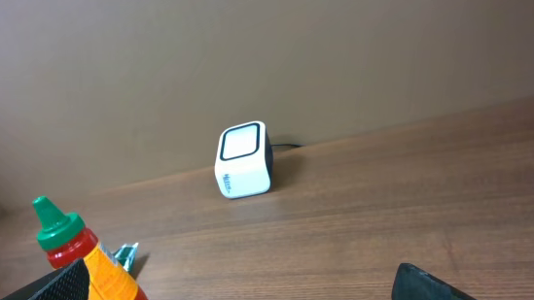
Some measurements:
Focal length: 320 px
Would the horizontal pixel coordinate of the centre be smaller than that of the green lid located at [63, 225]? no
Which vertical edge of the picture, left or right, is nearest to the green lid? left
